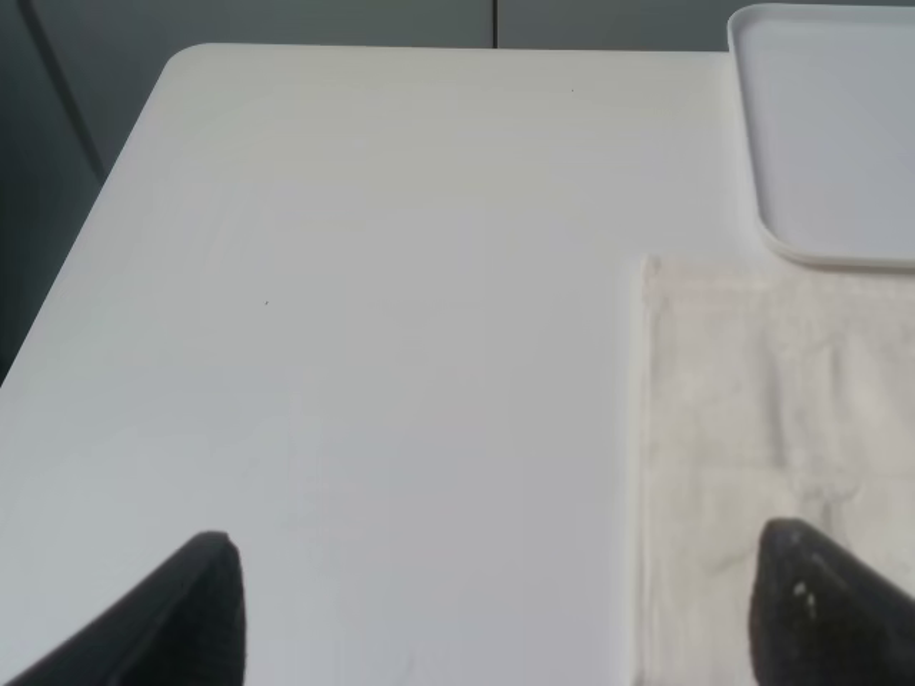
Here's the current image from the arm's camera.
Q: The cream-white towel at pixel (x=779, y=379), left or right of the fingertips, and how much, in mm?
A: 165 mm to the right
Q: In the direction the gripper is pointing, how far off is the cream-white towel, in mm?
A: 316 mm
